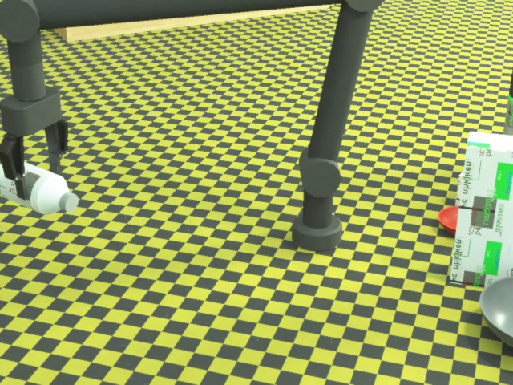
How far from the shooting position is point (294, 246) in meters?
1.40

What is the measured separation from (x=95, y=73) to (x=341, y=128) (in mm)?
1069

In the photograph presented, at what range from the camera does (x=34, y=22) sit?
3.907 ft

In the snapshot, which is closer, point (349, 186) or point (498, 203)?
point (498, 203)

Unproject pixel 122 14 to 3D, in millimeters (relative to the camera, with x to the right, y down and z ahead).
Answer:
(-192, -254, 1206)

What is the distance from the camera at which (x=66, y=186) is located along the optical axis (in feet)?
4.45

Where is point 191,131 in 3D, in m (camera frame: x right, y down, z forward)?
(-0.143, -0.134, 1.848)

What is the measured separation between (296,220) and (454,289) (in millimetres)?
282

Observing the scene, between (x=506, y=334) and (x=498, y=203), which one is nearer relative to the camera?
(x=506, y=334)

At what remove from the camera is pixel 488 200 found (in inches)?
48.15

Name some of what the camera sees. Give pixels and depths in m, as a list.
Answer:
- bottle (40, 191): 1.328 m

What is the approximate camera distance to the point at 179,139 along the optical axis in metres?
1.80

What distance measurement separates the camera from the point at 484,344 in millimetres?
1159

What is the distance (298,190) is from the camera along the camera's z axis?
1586 mm

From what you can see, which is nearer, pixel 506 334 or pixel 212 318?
pixel 506 334

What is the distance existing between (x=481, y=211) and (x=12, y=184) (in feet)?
2.40

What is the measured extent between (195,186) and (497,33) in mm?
1368

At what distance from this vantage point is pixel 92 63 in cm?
227.4
